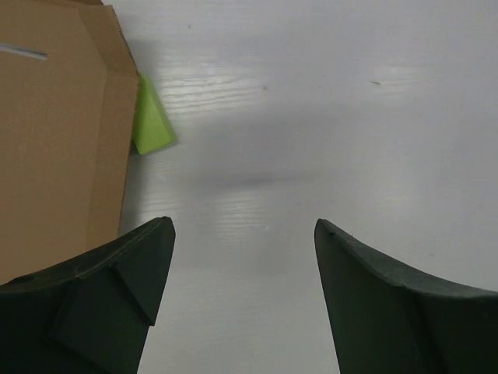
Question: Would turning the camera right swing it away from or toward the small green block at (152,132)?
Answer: Away from.

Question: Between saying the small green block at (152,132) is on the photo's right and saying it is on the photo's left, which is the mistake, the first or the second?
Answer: The first.

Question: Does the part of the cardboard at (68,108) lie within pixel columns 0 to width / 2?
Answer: Yes.

